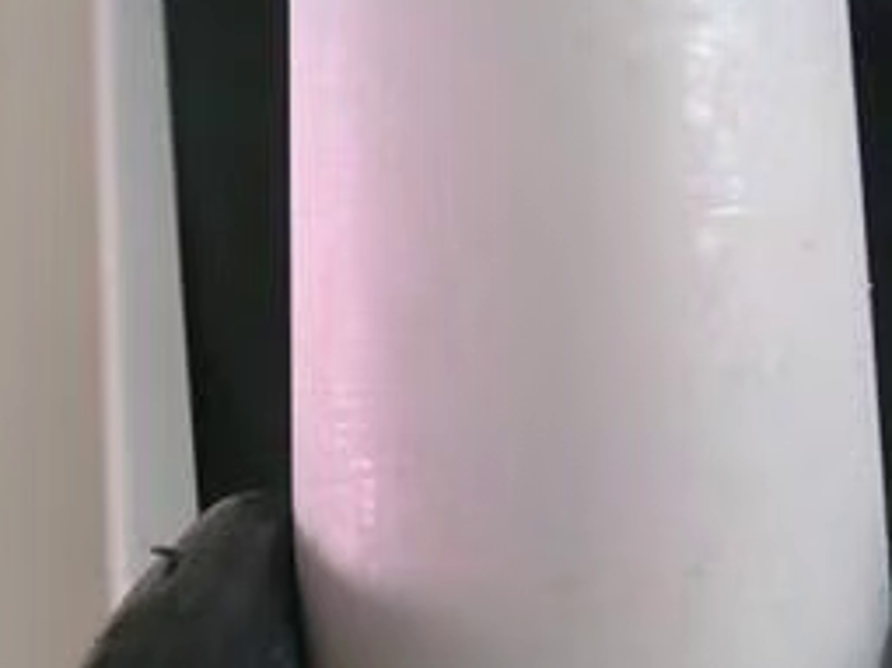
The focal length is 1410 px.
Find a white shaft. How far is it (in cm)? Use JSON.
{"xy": [592, 512], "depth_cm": 7.1}
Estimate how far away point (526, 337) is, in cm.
7.3
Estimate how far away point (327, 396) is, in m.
0.079
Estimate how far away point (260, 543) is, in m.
0.082
